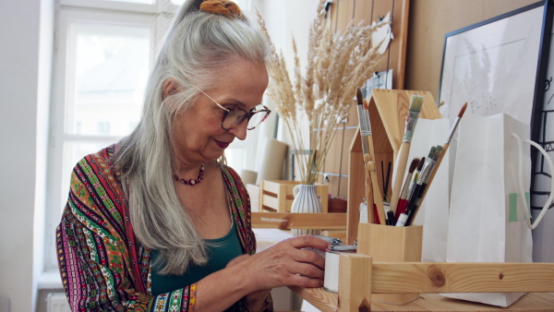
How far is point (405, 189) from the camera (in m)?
0.830
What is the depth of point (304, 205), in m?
1.846
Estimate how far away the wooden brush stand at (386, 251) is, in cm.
81.2
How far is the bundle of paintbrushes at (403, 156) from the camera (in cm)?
82.9
